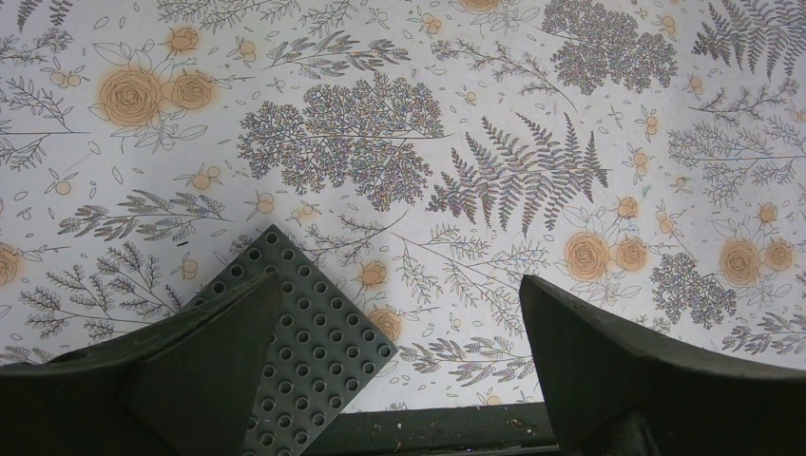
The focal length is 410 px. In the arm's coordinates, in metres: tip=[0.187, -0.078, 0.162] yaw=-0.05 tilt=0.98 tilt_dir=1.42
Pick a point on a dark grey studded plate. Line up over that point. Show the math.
Dark grey studded plate: at (331, 351)
Spot straight below the gripper: (368, 277)
Gap right in the picture ≈ -0.025 m
Gap up in the picture ≈ -0.051 m
Picture right, in the arm's axes = (cos(yaw), sin(yaw)) = (cos(-0.05), sin(-0.05)) = (0.999, -0.050)
Picture up, in the arm's axes = (-sin(yaw), cos(yaw)) = (0.050, 0.999)
Move = gap right * picture right + gap up * picture up = -0.025 * (0.999, -0.050) + (-0.051) * (0.050, 0.999) = (-0.028, -0.050) m
New position = tip + move = (0.187, -0.078) + (-0.028, -0.050) = (0.159, -0.128) m
Length of the move = sqrt((-0.028)^2 + (-0.050)^2) = 0.057 m
Lined up before moving (within 0.02 m)? 0.057 >= 0.02, so no
